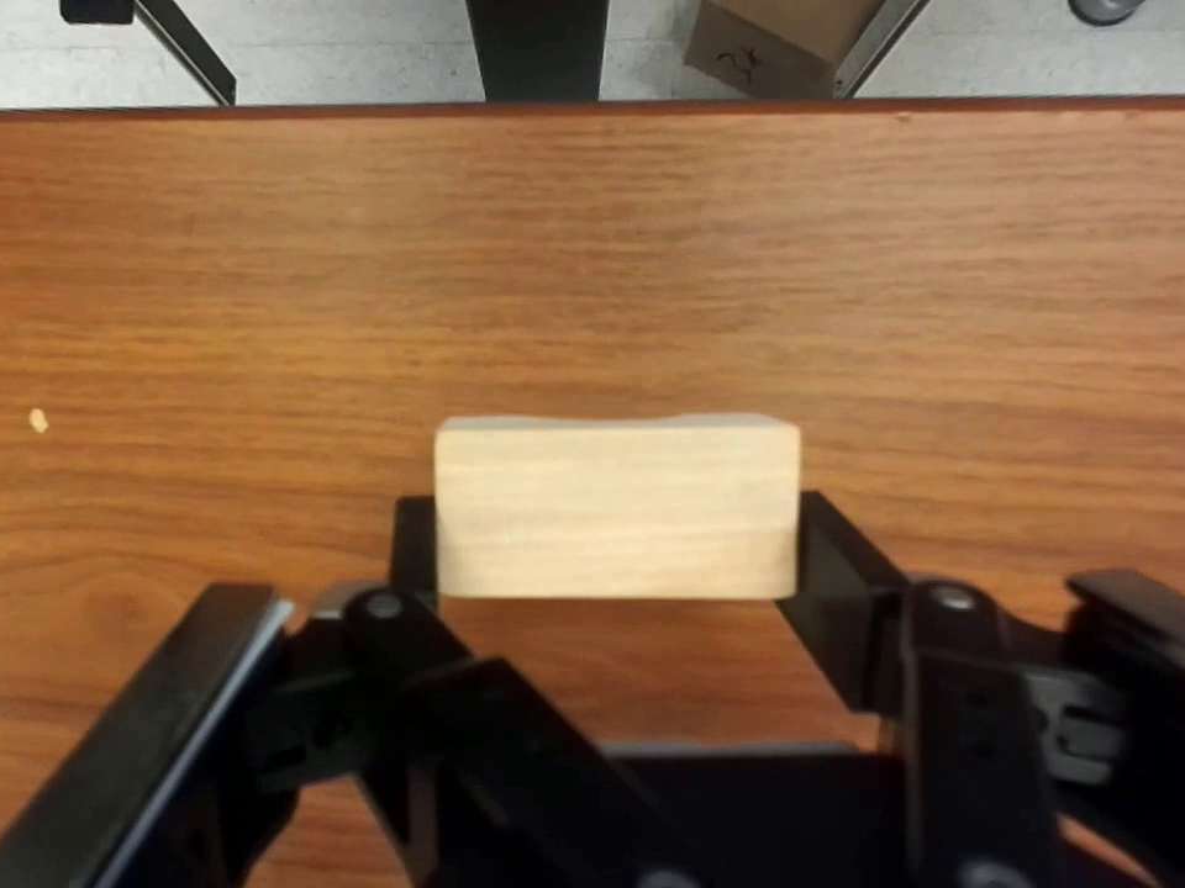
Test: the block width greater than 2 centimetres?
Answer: Yes
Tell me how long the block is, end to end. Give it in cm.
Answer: 6.1 centimetres
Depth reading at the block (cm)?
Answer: 15.7 centimetres
